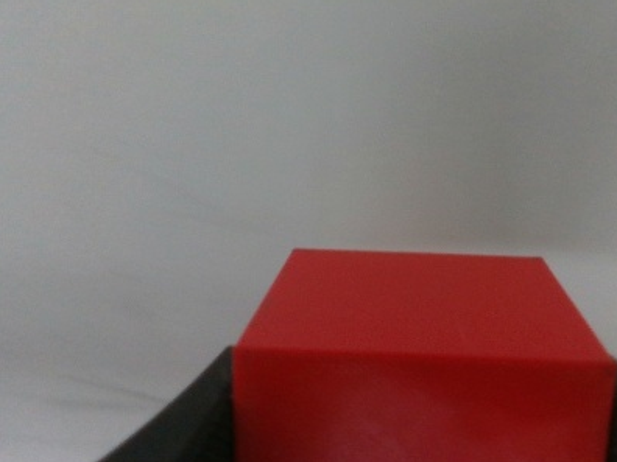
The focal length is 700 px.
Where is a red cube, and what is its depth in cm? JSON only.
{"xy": [426, 364], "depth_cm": 8.9}
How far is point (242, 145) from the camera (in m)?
0.170
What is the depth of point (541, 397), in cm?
9.2
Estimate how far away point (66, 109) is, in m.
0.167
